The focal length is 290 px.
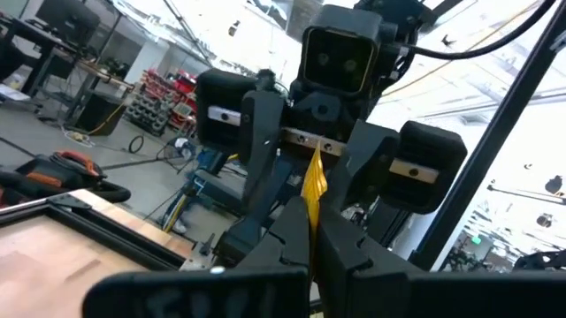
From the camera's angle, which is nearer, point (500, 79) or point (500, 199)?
point (500, 79)

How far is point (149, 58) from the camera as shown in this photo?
15.089ft

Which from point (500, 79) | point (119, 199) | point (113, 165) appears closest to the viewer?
point (119, 199)

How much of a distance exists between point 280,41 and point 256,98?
476.5cm

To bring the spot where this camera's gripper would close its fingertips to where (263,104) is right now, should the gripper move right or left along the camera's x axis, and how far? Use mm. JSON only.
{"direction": "left", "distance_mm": 24}

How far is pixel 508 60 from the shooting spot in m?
2.70

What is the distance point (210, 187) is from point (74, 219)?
439 mm

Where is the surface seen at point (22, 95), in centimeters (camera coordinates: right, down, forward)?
(-301.4, -75.6, 324.7)

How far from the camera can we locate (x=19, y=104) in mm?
3257

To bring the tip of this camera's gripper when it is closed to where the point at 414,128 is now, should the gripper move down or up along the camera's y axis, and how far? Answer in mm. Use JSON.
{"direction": "up", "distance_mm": 40}

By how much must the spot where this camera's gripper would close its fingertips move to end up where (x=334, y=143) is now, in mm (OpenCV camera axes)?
(24, -32, 92)

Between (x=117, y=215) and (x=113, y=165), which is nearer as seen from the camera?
(x=117, y=215)

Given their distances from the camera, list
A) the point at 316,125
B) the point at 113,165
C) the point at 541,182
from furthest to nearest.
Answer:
the point at 541,182
the point at 113,165
the point at 316,125

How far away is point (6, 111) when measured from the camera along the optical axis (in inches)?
123.09

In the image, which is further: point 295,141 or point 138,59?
point 138,59

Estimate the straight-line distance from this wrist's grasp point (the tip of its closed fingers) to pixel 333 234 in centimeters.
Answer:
3.2

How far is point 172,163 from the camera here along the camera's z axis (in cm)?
470.3

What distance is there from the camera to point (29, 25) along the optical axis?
10.272ft

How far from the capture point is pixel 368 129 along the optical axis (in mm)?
177

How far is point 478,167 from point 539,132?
3835 mm

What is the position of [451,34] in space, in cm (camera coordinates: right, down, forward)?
(171.4, -131.2, 292.8)

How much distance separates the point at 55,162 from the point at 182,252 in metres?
1.16

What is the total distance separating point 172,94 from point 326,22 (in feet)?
16.44

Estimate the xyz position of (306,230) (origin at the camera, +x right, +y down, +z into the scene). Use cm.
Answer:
(0.6, 1.9, 7.9)

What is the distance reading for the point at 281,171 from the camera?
576 millimetres

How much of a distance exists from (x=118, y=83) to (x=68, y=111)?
881 mm

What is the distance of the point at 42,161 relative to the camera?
1399mm
